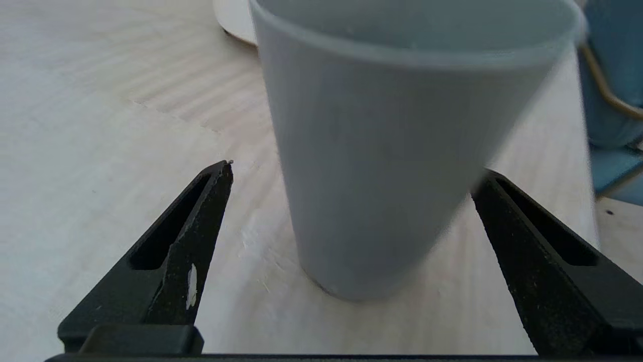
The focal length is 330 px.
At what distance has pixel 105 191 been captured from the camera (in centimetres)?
19.1

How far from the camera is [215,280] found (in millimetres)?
152

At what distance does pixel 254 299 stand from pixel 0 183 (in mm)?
178

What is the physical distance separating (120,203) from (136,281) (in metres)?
0.132

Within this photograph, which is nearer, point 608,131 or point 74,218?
point 74,218

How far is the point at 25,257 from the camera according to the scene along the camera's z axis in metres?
0.159

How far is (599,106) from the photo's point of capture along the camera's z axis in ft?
2.192

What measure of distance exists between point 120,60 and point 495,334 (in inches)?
14.75

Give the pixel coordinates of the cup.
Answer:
(391, 150)

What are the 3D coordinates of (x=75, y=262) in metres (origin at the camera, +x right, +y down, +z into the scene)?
(-0.121, 0.039, 0.158)

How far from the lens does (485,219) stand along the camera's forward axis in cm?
11.4

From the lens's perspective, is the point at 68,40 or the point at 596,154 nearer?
the point at 68,40

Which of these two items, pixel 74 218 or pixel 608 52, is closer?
pixel 74 218

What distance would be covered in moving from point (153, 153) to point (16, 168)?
0.084m

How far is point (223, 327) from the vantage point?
0.448 ft

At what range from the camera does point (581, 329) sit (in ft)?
0.226

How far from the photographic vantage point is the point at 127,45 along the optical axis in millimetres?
341

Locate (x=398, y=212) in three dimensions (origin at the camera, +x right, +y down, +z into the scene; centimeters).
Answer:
(2.3, 0.9, 10.0)
